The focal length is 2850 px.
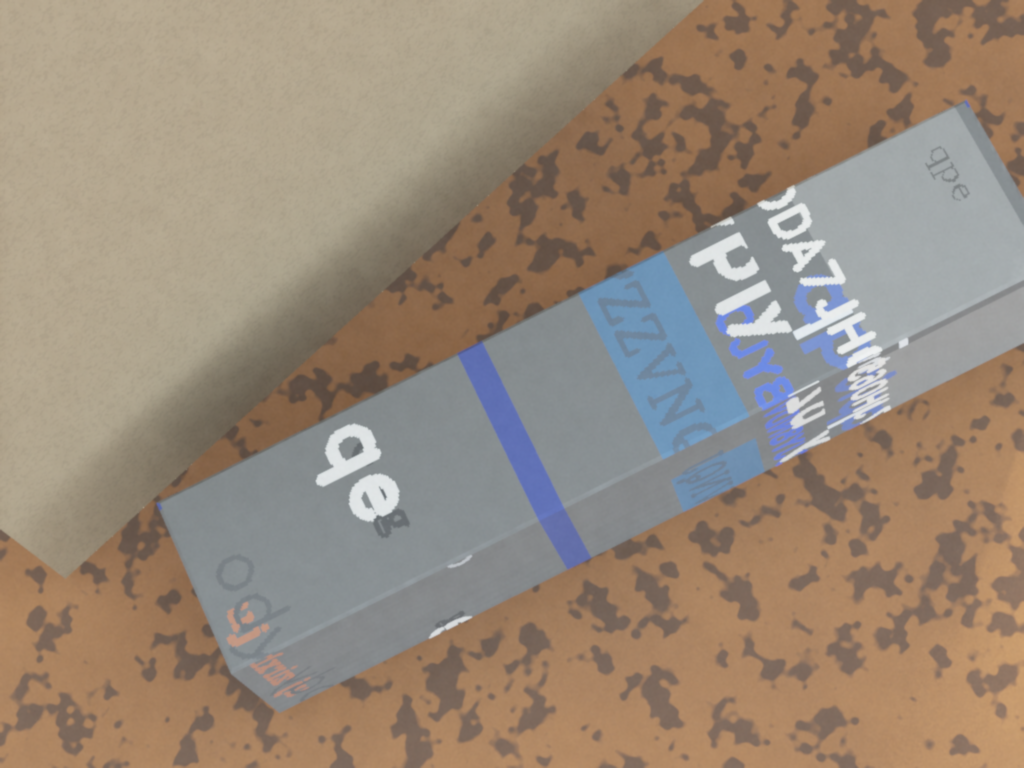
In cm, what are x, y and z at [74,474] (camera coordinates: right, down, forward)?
(-9.3, 1.9, 60.8)

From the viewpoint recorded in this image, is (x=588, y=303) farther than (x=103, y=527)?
No

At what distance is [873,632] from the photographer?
0.612 m

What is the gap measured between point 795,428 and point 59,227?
169 millimetres

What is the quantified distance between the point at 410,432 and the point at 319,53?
0.290 feet

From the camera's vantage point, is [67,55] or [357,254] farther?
[357,254]

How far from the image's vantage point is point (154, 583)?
64.1cm

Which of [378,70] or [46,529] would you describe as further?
[46,529]

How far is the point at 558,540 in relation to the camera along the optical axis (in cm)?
60.4

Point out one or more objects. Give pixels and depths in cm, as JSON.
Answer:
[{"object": "box", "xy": [608, 411], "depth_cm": 59.0}]

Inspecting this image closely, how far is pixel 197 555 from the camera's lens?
0.595 metres

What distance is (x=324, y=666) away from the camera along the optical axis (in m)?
0.610

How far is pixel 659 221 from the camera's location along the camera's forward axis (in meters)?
0.648

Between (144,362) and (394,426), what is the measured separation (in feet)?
0.176

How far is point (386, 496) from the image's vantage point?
592 mm

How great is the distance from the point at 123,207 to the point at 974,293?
0.574 ft

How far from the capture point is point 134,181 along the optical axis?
535mm

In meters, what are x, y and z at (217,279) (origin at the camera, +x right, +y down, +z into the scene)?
(-0.061, -0.022, 0.589)
